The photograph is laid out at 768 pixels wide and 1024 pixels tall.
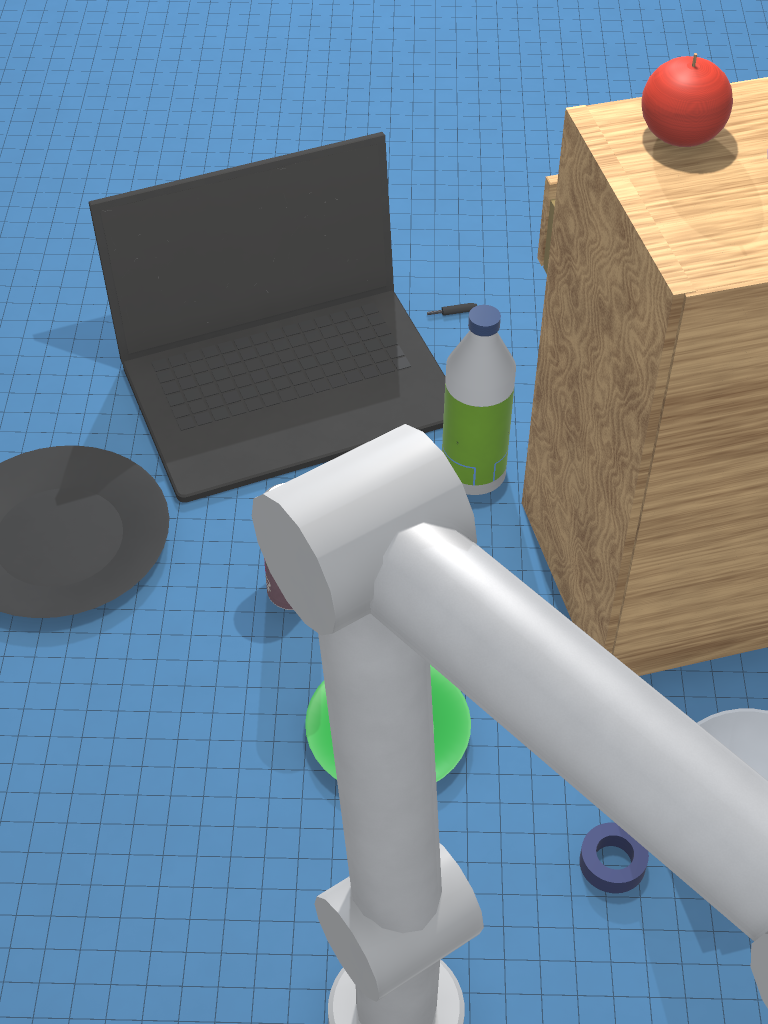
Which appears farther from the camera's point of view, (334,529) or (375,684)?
(375,684)

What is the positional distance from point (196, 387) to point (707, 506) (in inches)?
24.85

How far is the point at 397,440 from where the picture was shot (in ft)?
2.619

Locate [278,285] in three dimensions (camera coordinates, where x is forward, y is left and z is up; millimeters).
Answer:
(1707, 117, 251)

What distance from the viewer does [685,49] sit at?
211.2 centimetres

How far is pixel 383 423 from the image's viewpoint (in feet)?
5.361

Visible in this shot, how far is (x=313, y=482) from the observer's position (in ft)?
2.556

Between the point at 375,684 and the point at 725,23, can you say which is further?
the point at 725,23

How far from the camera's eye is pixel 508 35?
2132 mm

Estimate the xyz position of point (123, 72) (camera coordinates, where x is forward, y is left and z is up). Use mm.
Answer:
(2070, 350, 591)

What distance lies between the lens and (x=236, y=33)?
2.132 metres

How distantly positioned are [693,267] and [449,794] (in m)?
0.525

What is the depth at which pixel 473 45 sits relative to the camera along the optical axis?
6.941ft

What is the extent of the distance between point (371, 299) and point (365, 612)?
1015 mm

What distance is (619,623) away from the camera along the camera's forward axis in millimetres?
1365

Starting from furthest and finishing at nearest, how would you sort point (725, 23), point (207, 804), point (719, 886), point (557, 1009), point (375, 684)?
point (725, 23) > point (207, 804) > point (557, 1009) > point (375, 684) > point (719, 886)

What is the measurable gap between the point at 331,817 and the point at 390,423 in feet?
1.529
